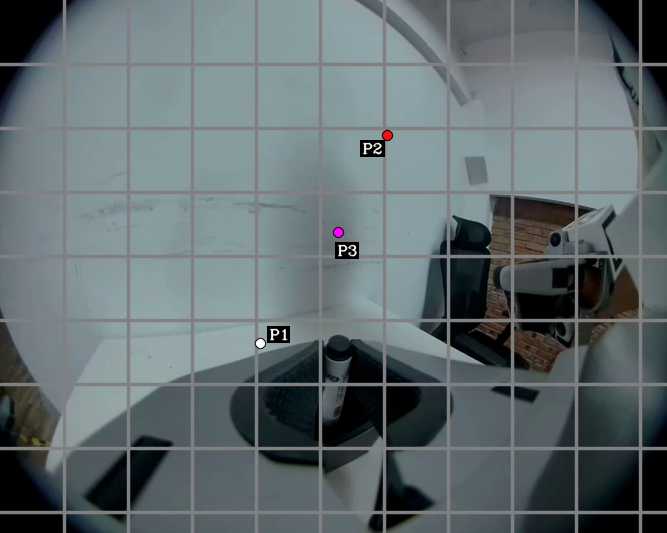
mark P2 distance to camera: 463 mm.
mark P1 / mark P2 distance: 723 mm.
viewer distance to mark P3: 456 mm.
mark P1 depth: 323 mm.
